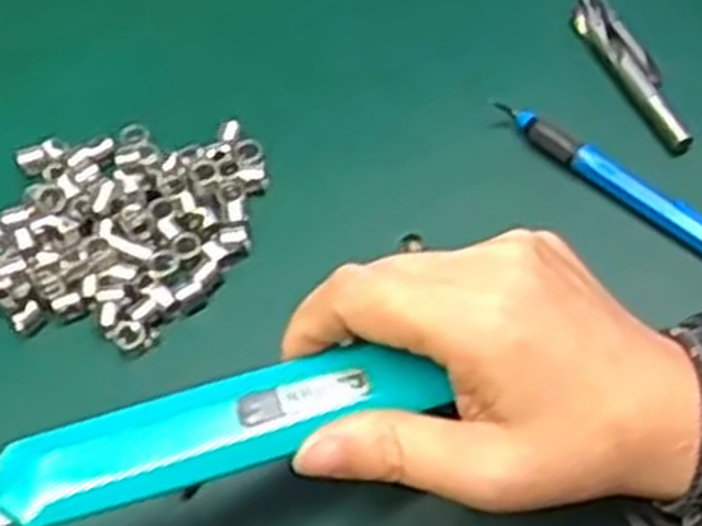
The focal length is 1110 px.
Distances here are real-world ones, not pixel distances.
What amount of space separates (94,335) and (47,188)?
0.197 feet

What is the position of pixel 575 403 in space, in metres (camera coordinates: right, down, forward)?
(0.059, 0.037, 0.288)

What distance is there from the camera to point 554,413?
11.32 inches

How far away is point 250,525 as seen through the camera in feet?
1.184

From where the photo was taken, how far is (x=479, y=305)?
0.288 metres

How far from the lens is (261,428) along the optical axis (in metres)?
0.304

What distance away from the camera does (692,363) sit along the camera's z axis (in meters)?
0.310

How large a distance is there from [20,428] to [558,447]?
190 mm

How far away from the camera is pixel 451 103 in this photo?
43.7cm

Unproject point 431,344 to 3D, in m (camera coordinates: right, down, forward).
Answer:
(0.021, 0.021, 0.291)

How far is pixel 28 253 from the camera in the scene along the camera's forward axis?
407 mm

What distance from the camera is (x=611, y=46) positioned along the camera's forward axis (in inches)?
17.28

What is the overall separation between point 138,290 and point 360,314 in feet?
0.406

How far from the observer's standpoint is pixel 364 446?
0.300 meters

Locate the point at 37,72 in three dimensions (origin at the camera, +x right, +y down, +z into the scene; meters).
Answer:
(-0.126, -0.078, 0.480)
